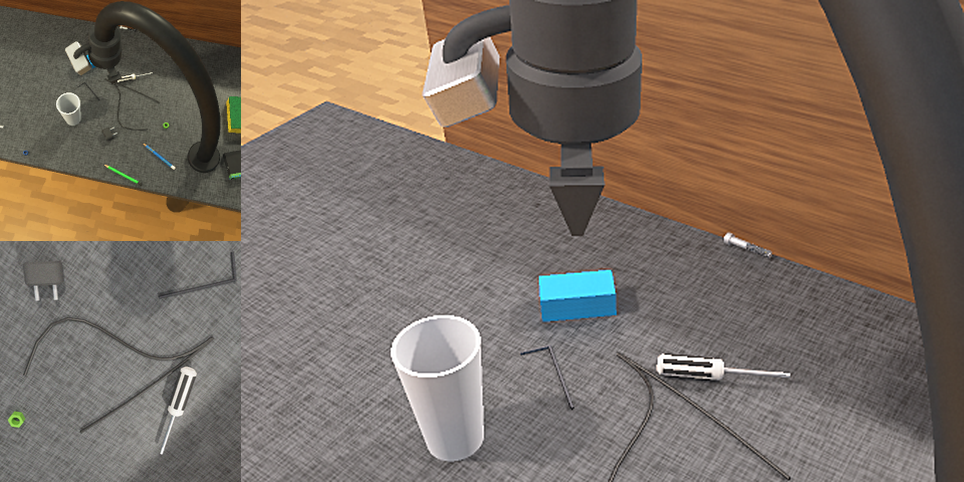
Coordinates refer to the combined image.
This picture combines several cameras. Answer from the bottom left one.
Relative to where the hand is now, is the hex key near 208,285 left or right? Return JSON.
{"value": "right"}
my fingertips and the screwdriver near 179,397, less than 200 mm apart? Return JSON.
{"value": false}
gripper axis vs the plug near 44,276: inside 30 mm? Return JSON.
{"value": false}
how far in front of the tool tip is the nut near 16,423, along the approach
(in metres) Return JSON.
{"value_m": 0.239}
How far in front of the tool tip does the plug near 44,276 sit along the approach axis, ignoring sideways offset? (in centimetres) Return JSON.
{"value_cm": 23.0}
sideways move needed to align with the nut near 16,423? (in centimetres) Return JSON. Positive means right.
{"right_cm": -12.4}
